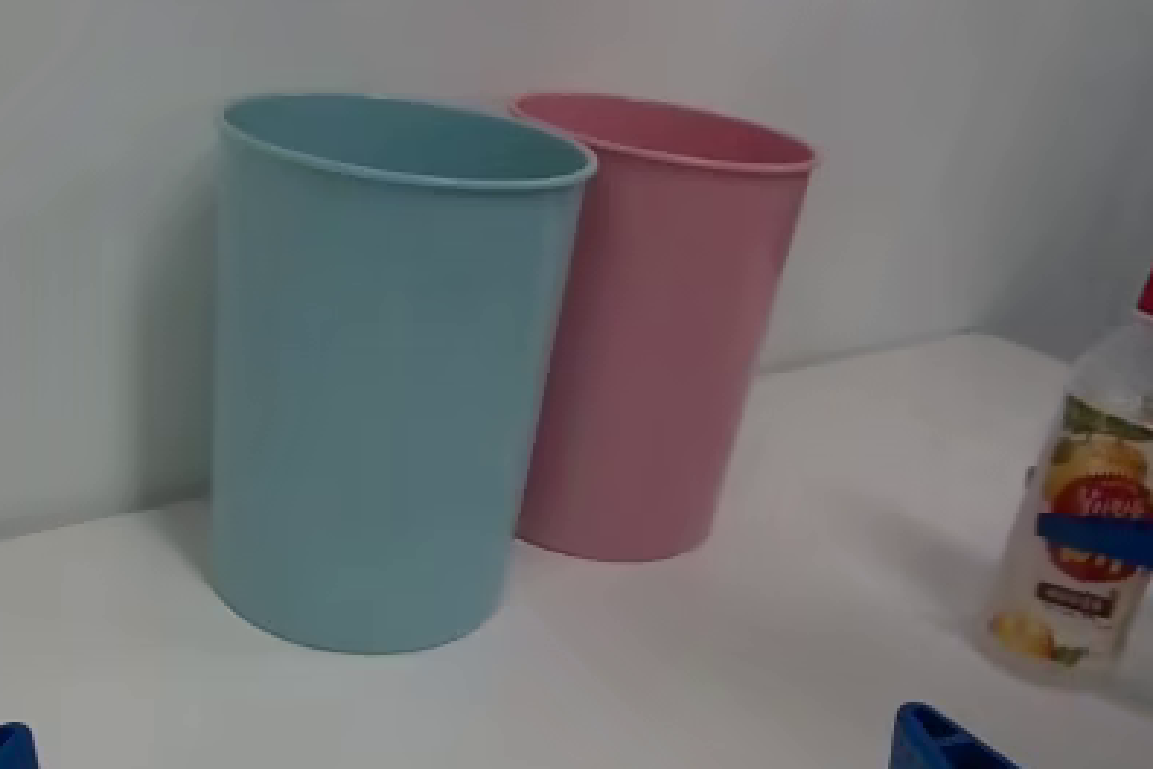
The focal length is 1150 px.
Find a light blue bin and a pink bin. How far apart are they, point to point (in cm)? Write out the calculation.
Light blue bin: at (385, 324), depth ≈ 43.6 cm
Pink bin: at (682, 249), depth ≈ 53.6 cm
Gap across the image ≈ 13.8 cm
Depth gap = 53.6 − 43.6 = 10.0 cm
Distance = √(gap across the image² + depth gap²) = √(13.8² + 10.0²) = 17.0 cm
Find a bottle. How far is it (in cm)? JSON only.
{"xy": [1119, 429], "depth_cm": 52.0}
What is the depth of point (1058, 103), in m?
0.970
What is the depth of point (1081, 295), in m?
1.106
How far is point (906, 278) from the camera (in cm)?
94.6
